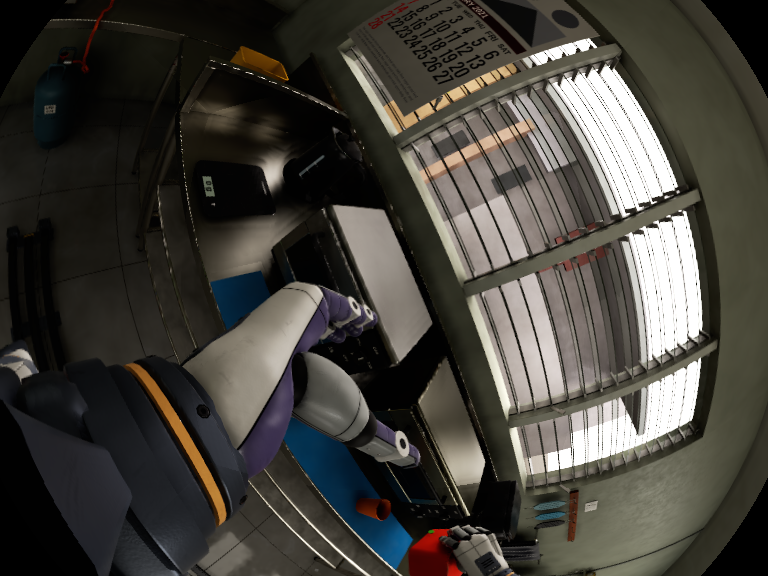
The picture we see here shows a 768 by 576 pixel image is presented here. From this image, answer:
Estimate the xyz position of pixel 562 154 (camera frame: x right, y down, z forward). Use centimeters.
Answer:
(187.9, -140.5, 200.6)

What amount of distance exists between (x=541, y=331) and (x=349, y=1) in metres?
3.233

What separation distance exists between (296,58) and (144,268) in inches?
53.82

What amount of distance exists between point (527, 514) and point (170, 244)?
6.978 ft

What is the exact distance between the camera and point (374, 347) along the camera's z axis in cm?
50.2

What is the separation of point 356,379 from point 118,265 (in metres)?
1.263

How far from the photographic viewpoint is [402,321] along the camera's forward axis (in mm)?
562

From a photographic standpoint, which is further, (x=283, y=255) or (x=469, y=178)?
(x=469, y=178)

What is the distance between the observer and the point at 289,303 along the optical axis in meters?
0.111

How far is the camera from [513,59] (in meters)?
0.541

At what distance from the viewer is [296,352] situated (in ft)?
0.314

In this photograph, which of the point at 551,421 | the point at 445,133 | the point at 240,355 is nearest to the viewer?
the point at 240,355

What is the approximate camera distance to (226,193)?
51.9 centimetres

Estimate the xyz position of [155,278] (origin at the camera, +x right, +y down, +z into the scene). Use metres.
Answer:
(-0.985, -0.041, 0.806)

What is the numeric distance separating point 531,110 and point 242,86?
2.862m

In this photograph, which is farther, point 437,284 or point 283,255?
point 437,284

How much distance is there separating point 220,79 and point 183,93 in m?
0.163

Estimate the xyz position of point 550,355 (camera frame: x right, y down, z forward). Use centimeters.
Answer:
(187.8, 76.1, 242.6)

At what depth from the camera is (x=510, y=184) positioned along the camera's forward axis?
331.0 cm

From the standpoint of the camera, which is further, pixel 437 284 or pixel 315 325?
pixel 437 284

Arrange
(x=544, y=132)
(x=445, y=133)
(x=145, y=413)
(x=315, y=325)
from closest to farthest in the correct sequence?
(x=145, y=413)
(x=315, y=325)
(x=544, y=132)
(x=445, y=133)

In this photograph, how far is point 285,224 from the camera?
0.686 metres

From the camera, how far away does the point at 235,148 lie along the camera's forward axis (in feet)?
1.941
